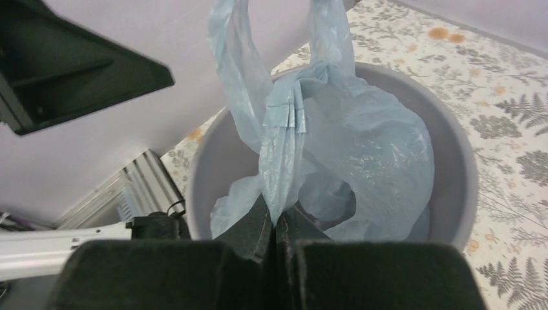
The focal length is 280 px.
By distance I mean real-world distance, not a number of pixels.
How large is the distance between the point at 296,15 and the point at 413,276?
2.563ft

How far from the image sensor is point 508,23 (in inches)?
21.73

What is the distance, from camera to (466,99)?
523mm

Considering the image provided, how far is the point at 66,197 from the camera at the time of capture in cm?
64.2

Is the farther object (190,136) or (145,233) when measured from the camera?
(190,136)

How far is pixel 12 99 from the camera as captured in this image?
0.134 meters

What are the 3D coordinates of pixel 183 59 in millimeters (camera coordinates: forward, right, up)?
(606, -203, 216)

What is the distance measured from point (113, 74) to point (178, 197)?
1.533 ft

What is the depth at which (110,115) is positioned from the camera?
59.0cm

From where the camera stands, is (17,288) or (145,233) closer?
(145,233)

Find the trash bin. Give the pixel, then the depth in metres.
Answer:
(452, 193), 0.218 metres

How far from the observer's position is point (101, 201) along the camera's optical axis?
65.5cm

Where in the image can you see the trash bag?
[362, 142]

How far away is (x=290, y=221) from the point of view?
0.308 feet

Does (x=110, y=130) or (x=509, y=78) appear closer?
(x=509, y=78)

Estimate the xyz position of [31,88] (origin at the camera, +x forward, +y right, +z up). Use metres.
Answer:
(0.143, -0.127, 0.036)

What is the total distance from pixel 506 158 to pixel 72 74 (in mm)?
577

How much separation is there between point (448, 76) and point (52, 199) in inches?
35.21

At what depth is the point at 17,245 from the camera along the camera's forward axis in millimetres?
342
